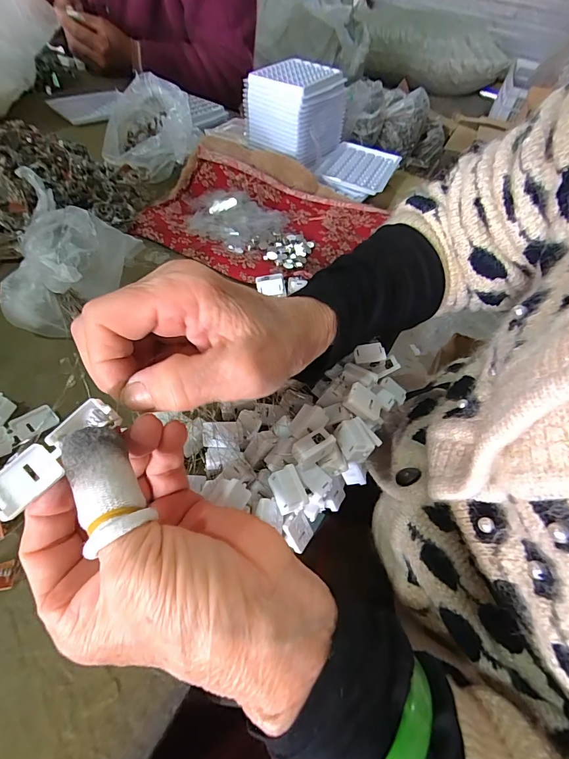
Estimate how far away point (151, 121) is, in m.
0.460
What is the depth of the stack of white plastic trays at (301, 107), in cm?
54.1
